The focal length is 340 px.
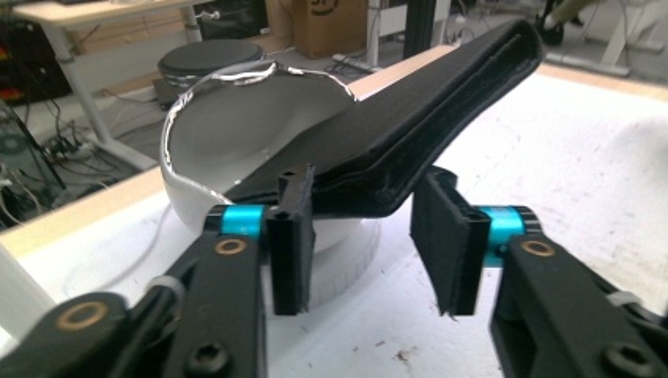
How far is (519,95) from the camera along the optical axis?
0.456 m

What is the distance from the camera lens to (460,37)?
2.774m

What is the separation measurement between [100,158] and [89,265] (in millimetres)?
1541

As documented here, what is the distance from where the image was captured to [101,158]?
4.936 ft

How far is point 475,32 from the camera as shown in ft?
9.528

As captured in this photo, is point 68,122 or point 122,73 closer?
point 122,73

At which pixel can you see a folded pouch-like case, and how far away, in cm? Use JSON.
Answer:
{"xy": [410, 134], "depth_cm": 9.9}

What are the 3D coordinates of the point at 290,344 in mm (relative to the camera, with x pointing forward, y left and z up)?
(195, 25, -89)

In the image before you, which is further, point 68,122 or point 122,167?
point 68,122

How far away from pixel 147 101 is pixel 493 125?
6.933 feet

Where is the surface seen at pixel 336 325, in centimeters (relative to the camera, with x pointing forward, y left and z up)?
(20.4, -0.1, -8.1)

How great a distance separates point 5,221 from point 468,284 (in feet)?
4.844

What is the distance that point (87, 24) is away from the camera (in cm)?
98.6

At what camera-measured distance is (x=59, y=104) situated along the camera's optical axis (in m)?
1.965

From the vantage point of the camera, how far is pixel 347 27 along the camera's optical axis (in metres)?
2.478

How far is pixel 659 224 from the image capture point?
0.264m

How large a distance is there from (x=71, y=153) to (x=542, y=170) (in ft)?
6.036

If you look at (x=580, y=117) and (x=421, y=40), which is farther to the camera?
(x=421, y=40)
